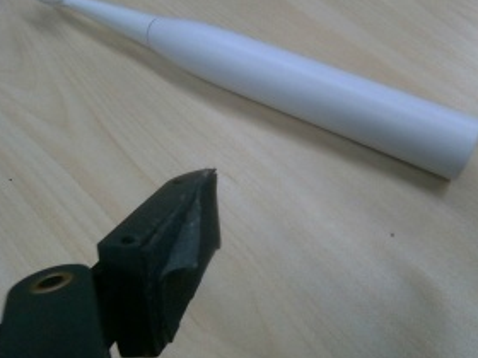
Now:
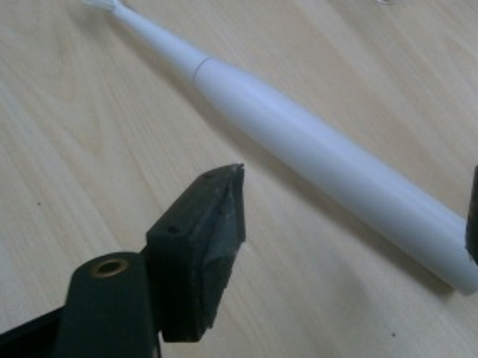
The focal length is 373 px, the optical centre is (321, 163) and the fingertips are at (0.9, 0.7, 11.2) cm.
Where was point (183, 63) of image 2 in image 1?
[133, 29]
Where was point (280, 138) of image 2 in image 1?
[239, 70]
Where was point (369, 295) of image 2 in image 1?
[360, 203]
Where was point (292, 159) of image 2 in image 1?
[255, 87]
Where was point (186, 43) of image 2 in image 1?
[134, 11]
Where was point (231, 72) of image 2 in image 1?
[180, 24]
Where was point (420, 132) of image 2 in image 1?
[385, 54]
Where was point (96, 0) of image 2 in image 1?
out of view
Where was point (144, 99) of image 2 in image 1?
[104, 74]
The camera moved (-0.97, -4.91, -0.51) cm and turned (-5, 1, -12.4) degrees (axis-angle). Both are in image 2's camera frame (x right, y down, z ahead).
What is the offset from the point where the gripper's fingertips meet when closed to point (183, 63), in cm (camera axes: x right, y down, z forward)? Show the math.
Match in image 1: (133, 29)
Lens distortion: small
Without the rotation = (133, 29) rotated by (5, -1, 12.4) degrees = (155, -51)
Disparity in y = -51 - 63 = -114 px
Pixels from centre = -51 - 163 = -214 px
Depth = (focal length * move down - pixels from centre * move ahead) / disparity = (373 * (-4.91) - (-214) * (-0.51)) / (-114) = (-1831.43 - 109.14) / (-114) = -1940.57 / (-114) = 17.0 cm
Right of the camera = (x - centre x) * depth / focal length = (183 - 321) * 17.0 / 373 = -6.3 cm
Down from the camera = (y - centre y) * depth / focal length = (63 - 163) * 17.0 / 373 = -4.6 cm
Offset = (right, down, depth) - fingertips = (-6.3, -4.6, 17.0) - (0.9, 0.7, 11.2) = (-7.2, -5.3, 5.8) cm
Between the fingers? no
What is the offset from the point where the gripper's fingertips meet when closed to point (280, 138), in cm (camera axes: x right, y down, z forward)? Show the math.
Match in image 1: (239, 70)
Lens distortion: small
Without the rotation = (239, 70) rotated by (5, -1, 12.4) degrees = (256, 18)
Disparity in y = 18 - 138 = -120 px
Pixels from centre = 18 - 163 = -145 px
Depth = (focal length * move down - pixels from centre * move ahead) / disparity = (373 * (-4.91) - (-145) * (-0.51)) / (-120) = (-1831.43 - 73.95) / (-120) = -1905.38 / (-120) = 15.9 cm
Right of the camera = (x - centre x) * depth / focal length = (280 - 321) * 15.9 / 373 = -1.7 cm
Down from the camera = (y - centre y) * depth / focal length = (138 - 163) * 15.9 / 373 = -1.1 cm
Offset = (right, down, depth) - fingertips = (-1.7, -1.1, 15.9) - (0.9, 0.7, 11.2) = (-2.6, -1.8, 4.7) cm
Between the fingers? no
